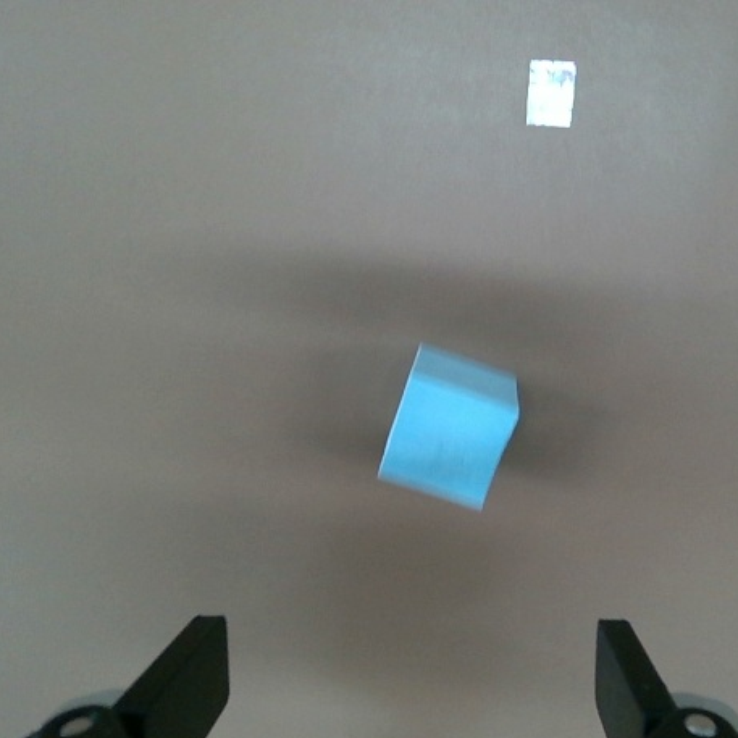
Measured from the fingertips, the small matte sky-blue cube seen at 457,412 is 175 mm away.
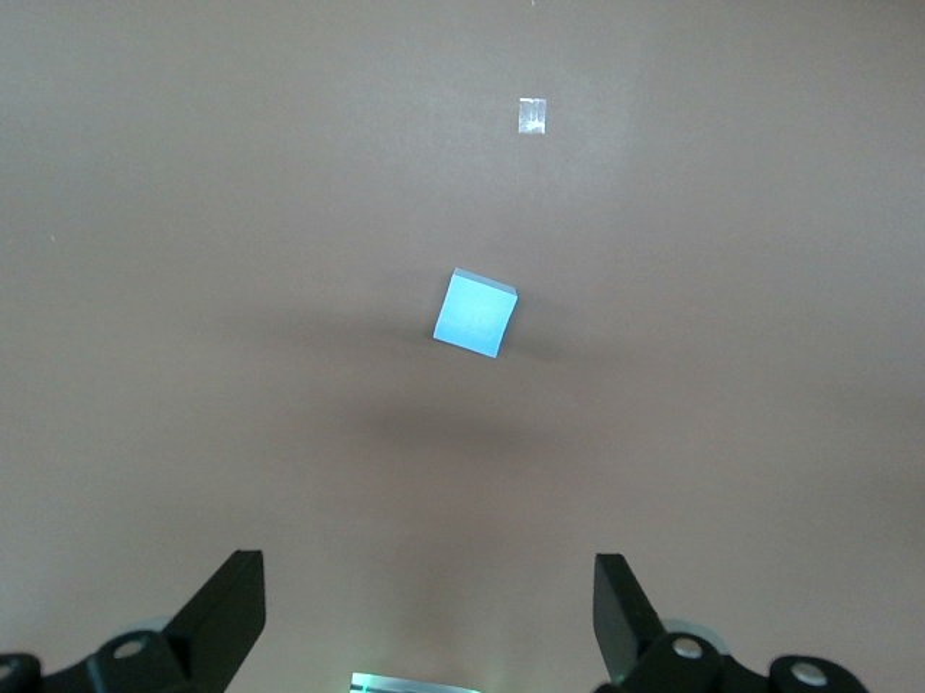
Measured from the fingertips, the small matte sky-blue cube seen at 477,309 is 361 mm away.
